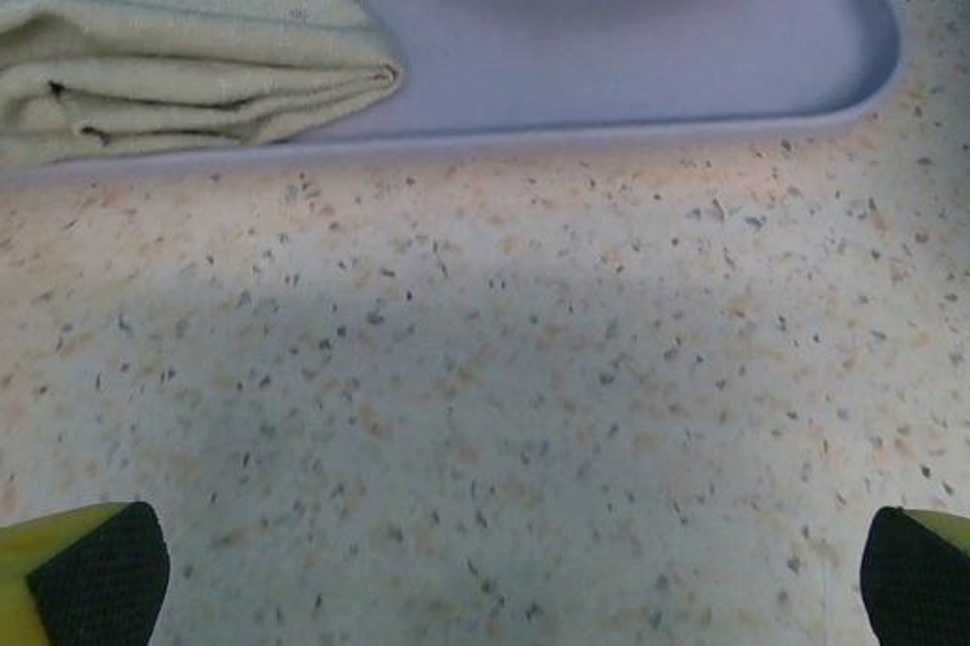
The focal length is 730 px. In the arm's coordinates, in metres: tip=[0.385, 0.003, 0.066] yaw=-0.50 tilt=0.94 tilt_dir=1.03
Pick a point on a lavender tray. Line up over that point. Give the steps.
Lavender tray: pixel (652, 57)
Going straight down, the gripper lands at: (497, 582)
Error right in the image ≈ 0.039 m
Error up in the image ≈ 0.129 m
Image right, in the arm's axes = (cos(yaw), sin(yaw)) = (cos(-0.50), sin(-0.50)) = (0.878, -0.479)
Image up, in the arm's axes = (-sin(yaw), cos(yaw)) = (0.479, 0.878)
Move = error right * image right + error up * image up = 0.039 * (0.878, -0.479) + 0.129 * (0.479, 0.878) = (0.096, 0.095) m
New position = tip + move = (0.385, 0.003) + (0.096, 0.095) = (0.481, 0.098) m
Distance to move = sqrt(0.096^2 + 0.095^2) = 0.135 m
Lined up to begin with (within 0.02 m)? 0.135 >= 0.02, so no
